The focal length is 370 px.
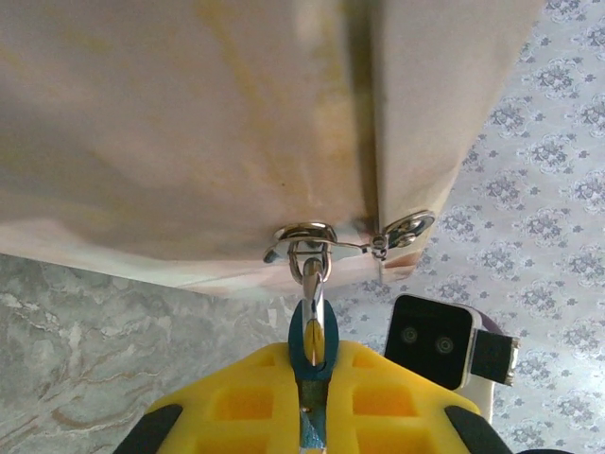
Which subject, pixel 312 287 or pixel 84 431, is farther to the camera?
pixel 84 431

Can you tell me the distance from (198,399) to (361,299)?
0.61 meters

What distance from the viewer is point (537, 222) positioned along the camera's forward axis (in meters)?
0.59

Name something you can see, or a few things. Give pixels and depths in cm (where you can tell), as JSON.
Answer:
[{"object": "blue padlock", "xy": [300, 354], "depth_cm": 8.1}, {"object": "pink pouch", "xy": [189, 123], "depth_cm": 4.9}, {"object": "metal ring", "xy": [304, 234]}]

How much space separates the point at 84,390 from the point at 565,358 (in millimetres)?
688

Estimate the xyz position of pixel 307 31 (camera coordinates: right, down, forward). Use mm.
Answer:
(0, -20, 38)

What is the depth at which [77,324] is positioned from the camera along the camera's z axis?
0.473 ft

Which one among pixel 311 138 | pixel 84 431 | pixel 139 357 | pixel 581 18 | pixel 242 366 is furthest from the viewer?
pixel 581 18

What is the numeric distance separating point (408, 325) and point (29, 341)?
0.17 m

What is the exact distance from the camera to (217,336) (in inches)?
10.49

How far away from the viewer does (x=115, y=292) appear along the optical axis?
0.16m

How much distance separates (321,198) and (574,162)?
2.167 ft

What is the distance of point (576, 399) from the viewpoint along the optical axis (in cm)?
59.0

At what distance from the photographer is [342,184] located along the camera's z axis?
0.223 feet

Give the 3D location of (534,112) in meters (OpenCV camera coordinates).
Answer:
(0.362, -0.184, 0.584)

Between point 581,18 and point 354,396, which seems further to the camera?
point 581,18

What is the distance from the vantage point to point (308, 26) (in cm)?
3.8

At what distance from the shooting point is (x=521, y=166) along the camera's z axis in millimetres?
593
